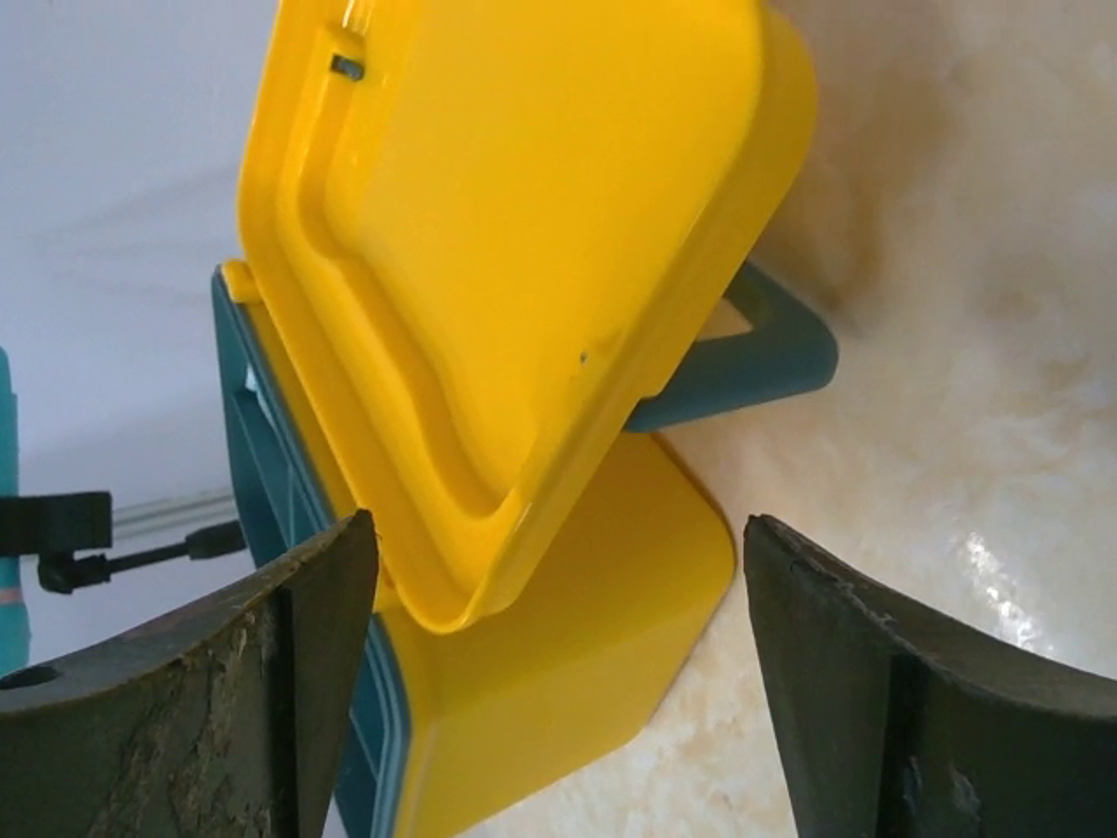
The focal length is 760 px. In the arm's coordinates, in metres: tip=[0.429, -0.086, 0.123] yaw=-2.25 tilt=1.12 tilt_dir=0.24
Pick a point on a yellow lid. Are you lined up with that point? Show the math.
Yellow lid: at (526, 157)
Spot straight below the gripper: (898, 443)
Error right in the picture ≈ -0.068 m
Error up in the picture ≈ 0.072 m
Picture right, in the arm's axes = (cos(yaw), sin(yaw)) = (cos(-2.25), sin(-2.25)) = (-0.628, -0.778)
Picture up, in the arm's axes = (-sin(yaw), cos(yaw)) = (0.778, -0.628)
Move = error right * picture right + error up * picture up = -0.068 * (-0.628, -0.778) + 0.072 * (0.778, -0.628) = (0.099, 0.008) m
Goal = tip + move = (0.429, -0.086) + (0.099, 0.008) = (0.528, -0.078) m
Distance to move = sqrt(0.099^2 + 0.008^2) = 0.099 m
Lined up (within 0.02 m)? 0.099 >= 0.02, so no
